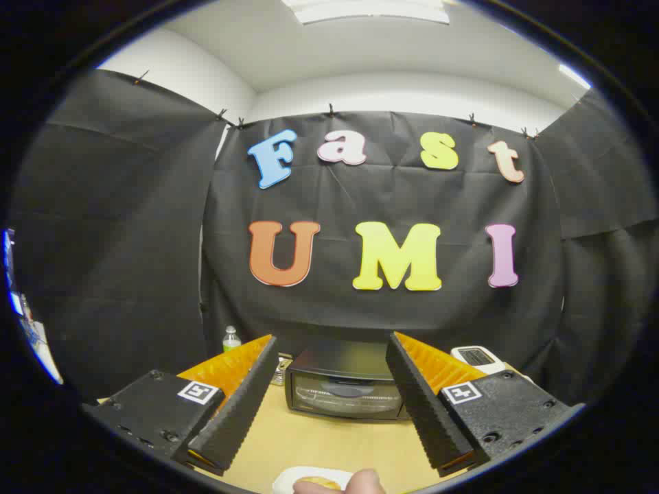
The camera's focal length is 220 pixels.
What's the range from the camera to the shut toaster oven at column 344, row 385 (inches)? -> 15.0 inches.
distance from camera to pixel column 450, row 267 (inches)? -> 31.1 inches.
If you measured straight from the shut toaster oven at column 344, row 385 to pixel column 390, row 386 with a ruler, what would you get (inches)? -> 3.9 inches.
